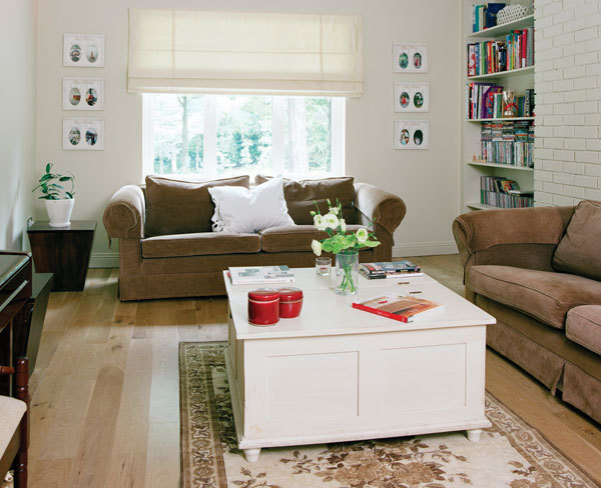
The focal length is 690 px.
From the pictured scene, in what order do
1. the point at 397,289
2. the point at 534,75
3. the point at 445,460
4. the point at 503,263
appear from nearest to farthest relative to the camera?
the point at 445,460 < the point at 397,289 < the point at 503,263 < the point at 534,75

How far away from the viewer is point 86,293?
4969mm

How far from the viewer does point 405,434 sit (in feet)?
8.23

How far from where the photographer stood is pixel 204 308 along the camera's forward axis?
4574mm

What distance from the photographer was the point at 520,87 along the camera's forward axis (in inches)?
230

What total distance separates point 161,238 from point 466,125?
3081 millimetres

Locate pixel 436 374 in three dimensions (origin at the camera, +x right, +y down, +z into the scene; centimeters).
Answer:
(50, 48, 254)

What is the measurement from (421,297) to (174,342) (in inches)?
61.2

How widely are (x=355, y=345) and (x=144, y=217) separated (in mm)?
3082

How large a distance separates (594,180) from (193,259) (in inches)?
104

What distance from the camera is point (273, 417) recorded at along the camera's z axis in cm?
245

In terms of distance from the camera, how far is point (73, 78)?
566cm

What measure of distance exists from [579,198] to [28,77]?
13.5 ft

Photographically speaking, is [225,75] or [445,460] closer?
[445,460]

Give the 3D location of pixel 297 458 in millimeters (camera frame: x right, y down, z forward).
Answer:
(-9, 760, 2445)

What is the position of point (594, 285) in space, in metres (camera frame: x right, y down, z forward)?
(1.37, 0.19, 3.22)

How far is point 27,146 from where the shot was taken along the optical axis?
5363mm

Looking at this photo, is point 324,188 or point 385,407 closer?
point 385,407

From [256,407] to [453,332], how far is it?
77cm

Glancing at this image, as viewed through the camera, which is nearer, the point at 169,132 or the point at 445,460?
the point at 445,460

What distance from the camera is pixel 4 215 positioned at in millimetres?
4691

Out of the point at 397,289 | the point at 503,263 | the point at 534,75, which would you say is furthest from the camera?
the point at 534,75

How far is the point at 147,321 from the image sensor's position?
167 inches
